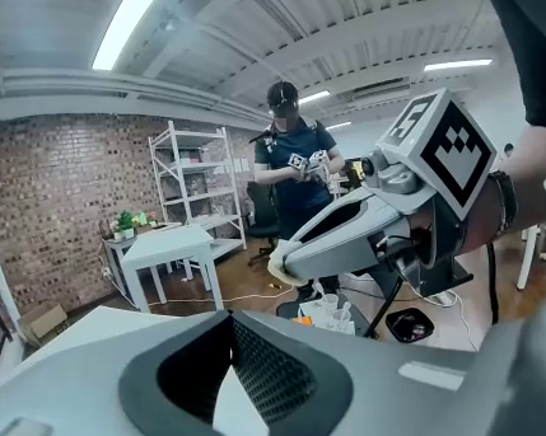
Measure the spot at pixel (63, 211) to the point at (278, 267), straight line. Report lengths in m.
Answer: ~2.45 metres
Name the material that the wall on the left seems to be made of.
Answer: Brick
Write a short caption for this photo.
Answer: A person in dark clothing stands in a bright workshop-like room, seen past handheld grippers with a patterned marker cube.
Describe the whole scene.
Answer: A wide-angle view shows a room with a brick wall, a white ceiling with long lights, and a wooden-looking floor. A person in a dark shirt and cap stands near the middle, with a white shelving unit, a small white table and a green plant to the left. Gripper jaws fill the bottom of the view, and an arm on the right is next to another gripper with a black-and-white marker cube.
